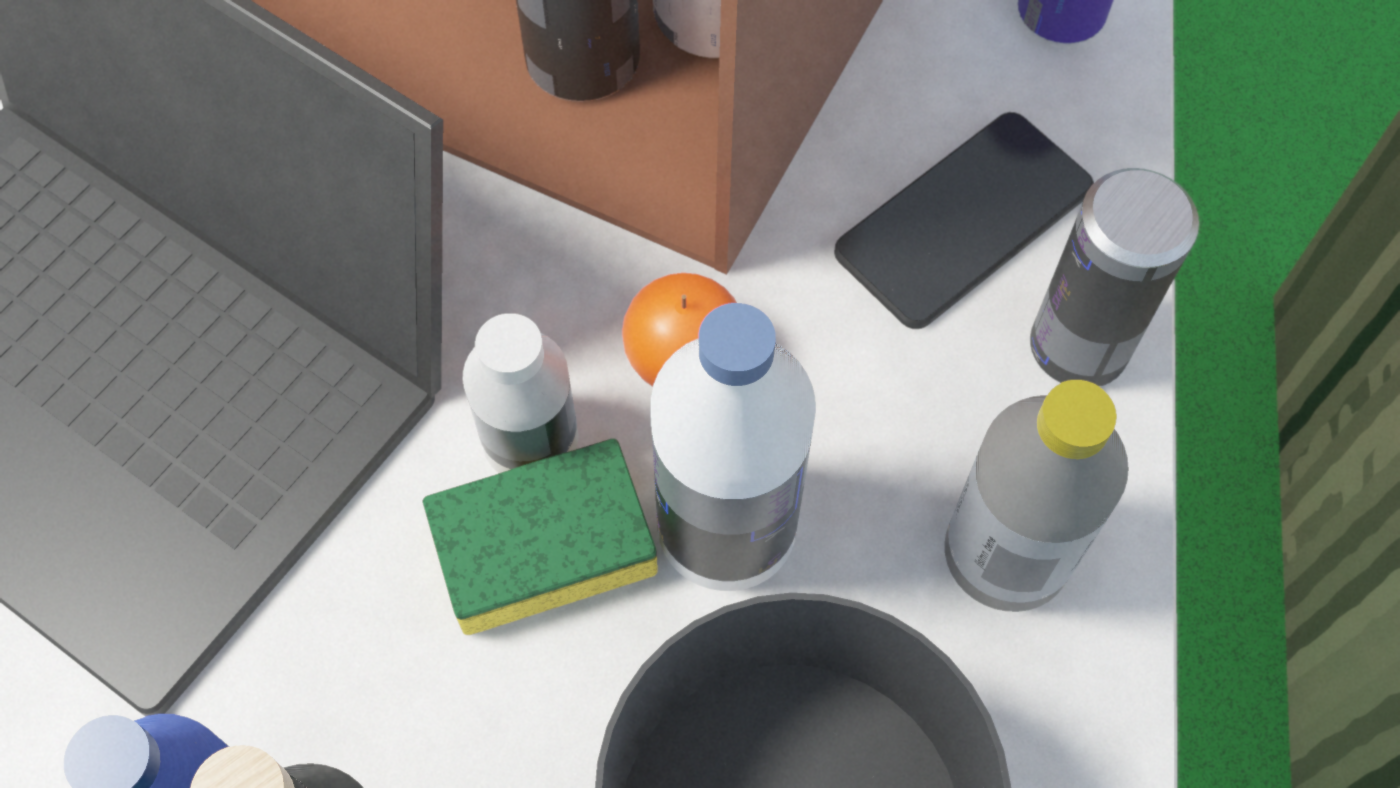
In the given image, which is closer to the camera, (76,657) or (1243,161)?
(76,657)

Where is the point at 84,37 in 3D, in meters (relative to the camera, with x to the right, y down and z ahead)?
(-0.305, -0.176, 0.784)

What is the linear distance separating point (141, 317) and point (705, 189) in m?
0.308

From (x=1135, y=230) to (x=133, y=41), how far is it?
47.9cm

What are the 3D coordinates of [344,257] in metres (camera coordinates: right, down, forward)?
(-0.173, -0.067, 0.773)

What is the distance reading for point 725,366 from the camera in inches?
23.94

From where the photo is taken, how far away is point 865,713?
751 mm

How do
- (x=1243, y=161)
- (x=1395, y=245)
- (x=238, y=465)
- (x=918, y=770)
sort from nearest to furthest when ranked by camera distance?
(x=918, y=770)
(x=238, y=465)
(x=1395, y=245)
(x=1243, y=161)

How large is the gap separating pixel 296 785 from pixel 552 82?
467 mm

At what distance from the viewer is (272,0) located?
0.930 metres

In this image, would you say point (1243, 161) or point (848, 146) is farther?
point (1243, 161)

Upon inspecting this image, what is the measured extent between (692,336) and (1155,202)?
227 millimetres

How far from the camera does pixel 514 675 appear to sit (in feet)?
2.501

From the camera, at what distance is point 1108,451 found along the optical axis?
0.665 metres

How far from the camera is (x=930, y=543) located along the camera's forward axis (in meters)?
0.792

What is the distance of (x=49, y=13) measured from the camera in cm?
79.0

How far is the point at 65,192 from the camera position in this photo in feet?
2.837
